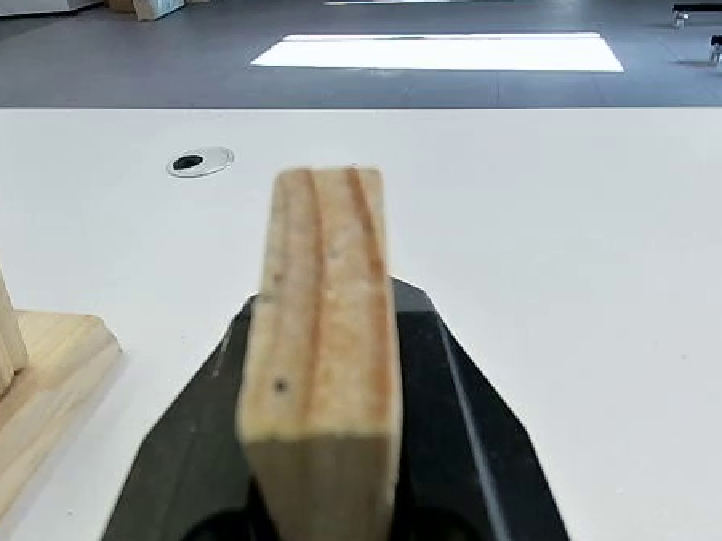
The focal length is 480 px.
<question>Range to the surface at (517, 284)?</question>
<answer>10.0 in</answer>
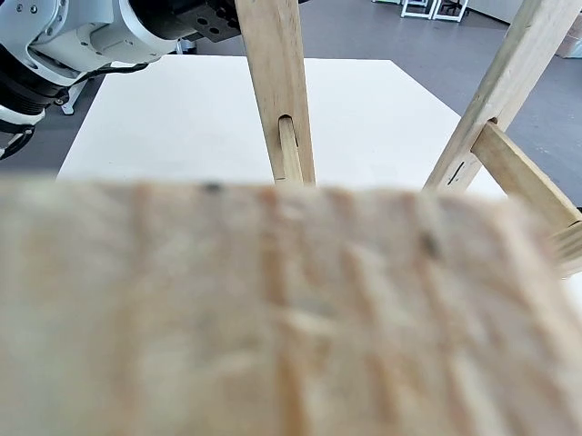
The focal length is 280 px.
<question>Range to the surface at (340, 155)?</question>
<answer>16.8 in</answer>
